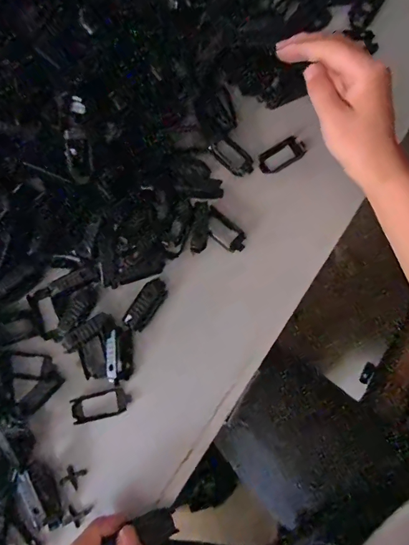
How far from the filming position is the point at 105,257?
368 millimetres

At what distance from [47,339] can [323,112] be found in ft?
1.005

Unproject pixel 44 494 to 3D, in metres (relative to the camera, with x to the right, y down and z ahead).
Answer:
(-0.136, 0.188, 0.329)

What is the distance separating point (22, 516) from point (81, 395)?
10.7 centimetres

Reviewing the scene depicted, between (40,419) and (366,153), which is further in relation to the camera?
(40,419)

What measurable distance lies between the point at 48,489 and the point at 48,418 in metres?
0.058

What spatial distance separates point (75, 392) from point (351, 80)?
34.2 centimetres

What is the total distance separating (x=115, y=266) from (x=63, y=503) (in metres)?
0.209

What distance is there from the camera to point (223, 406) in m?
0.354

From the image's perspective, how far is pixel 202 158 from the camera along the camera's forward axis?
38.1cm

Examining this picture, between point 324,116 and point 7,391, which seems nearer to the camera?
point 324,116

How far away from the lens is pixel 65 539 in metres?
0.325

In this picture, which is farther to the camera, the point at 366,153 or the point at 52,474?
the point at 52,474

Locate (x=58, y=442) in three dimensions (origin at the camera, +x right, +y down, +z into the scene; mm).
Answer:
(-128, 149, 339)

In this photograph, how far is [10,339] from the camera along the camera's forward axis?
1.127ft

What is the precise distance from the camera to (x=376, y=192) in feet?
1.048

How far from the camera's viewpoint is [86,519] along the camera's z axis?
33.0 centimetres

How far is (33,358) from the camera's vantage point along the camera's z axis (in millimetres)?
349

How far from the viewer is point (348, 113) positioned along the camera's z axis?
0.961 ft

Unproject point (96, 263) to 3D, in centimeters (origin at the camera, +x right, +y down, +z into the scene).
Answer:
(-10.3, -0.9, 36.8)

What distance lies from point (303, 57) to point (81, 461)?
38.5 centimetres
